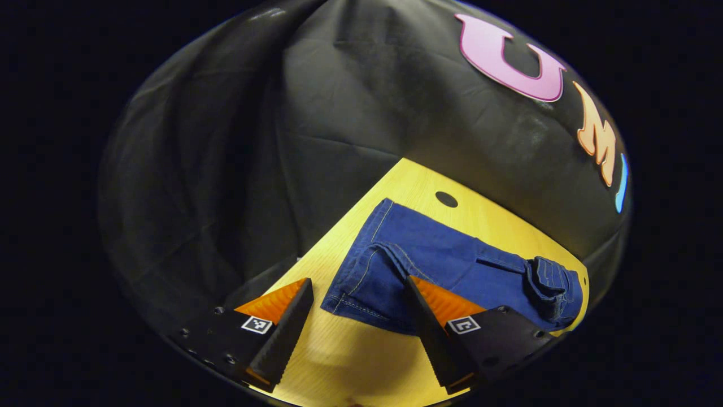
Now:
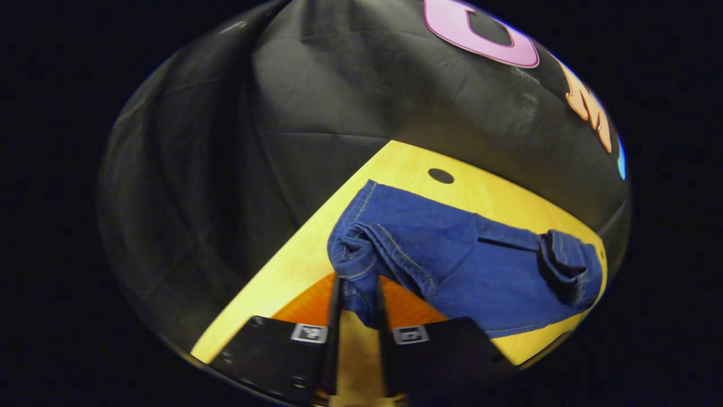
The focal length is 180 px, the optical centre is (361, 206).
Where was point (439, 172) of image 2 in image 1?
[445, 196]
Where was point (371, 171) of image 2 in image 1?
[386, 188]
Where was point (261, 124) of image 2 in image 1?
[279, 123]
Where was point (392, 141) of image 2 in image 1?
[403, 159]
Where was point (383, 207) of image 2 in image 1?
[398, 225]
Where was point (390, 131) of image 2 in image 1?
[403, 149]
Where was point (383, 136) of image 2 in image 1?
[396, 153]
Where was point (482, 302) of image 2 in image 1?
hidden
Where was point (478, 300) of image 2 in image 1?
hidden
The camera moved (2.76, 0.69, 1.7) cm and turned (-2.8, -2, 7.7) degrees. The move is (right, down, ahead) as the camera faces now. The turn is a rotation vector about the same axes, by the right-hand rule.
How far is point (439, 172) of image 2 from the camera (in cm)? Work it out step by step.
In image 1: (445, 196)
Lens distortion: too large to triangulate
Estimated depth ≈ 29.9 cm
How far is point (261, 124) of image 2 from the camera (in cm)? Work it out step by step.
In image 1: (279, 123)
Lens distortion: too large to triangulate
Estimated depth ≈ 37.1 cm
